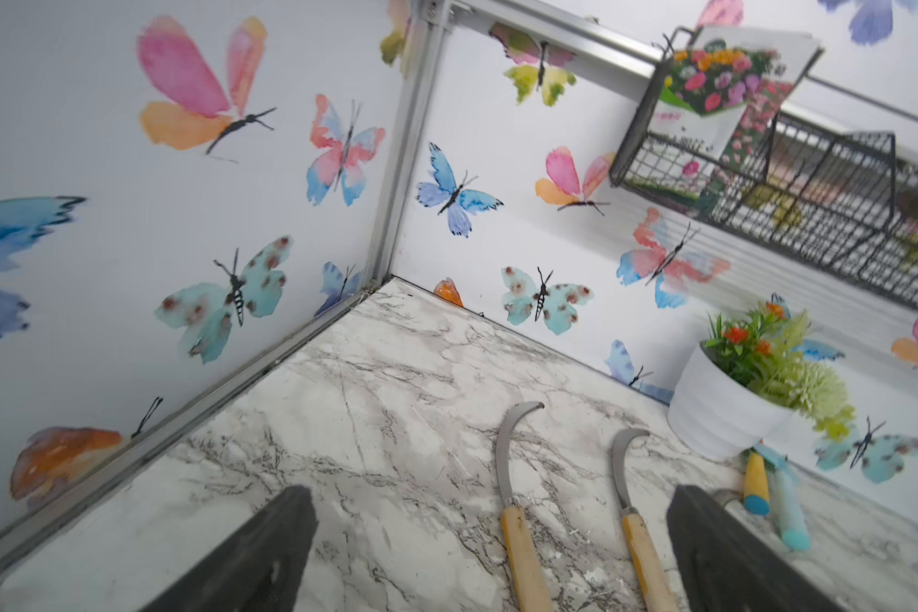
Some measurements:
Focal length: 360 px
how far to strafe and how far to raise or lower to aim at the wooden handle at 532,590
Measure in centimeters. Format: JSON Positive means left and down. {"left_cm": -3.3, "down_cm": 20.6}
How far off is the blade at 518,411 from the hand's fingertips? Measure in centimeters. Format: JSON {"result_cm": 35.1}
Tell me the along-axis distance from the gripper's tips to the wooden handle at 532,590. Measure in centimeters. Format: JSON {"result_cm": 8.0}
